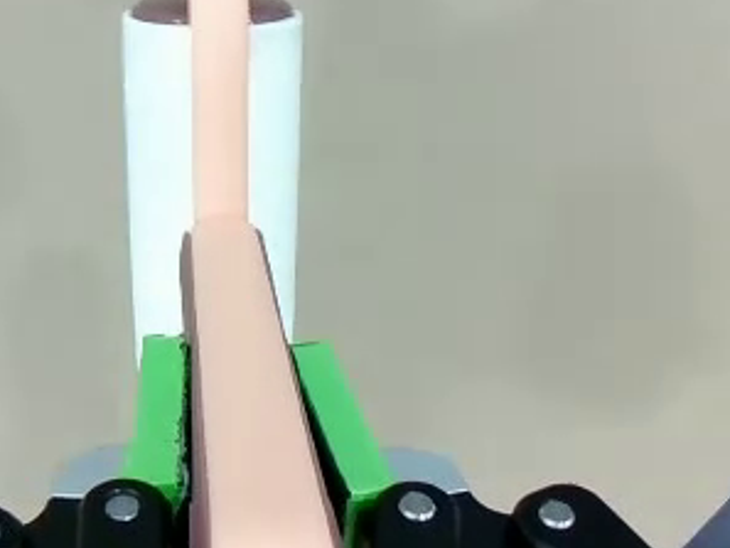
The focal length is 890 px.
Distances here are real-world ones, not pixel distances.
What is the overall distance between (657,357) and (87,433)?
30.7 cm

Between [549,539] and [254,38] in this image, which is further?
[254,38]

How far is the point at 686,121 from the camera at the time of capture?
0.451 metres

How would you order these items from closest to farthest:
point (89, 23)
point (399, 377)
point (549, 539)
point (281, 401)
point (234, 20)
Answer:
1. point (549, 539)
2. point (281, 401)
3. point (234, 20)
4. point (89, 23)
5. point (399, 377)

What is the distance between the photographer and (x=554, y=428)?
1.567 feet

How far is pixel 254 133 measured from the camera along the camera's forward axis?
0.197 metres

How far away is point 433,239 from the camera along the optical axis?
1.411 ft

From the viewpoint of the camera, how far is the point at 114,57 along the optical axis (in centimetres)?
37.0

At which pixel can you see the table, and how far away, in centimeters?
(581, 65), 42.7 centimeters

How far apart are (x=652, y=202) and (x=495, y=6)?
136 millimetres

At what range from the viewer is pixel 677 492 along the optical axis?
1.697 feet

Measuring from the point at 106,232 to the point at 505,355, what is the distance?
0.684 feet

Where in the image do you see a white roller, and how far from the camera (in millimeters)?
(158, 151), 198 millimeters

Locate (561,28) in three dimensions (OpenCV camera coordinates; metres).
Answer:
(0.098, -0.118, 0.419)

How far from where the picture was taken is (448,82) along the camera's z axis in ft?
1.350

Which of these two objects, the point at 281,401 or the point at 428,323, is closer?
the point at 281,401

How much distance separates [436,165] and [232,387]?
0.970 feet

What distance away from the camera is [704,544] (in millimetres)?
1744

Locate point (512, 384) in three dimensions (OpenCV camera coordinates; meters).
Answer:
(0.078, 0.058, 0.463)
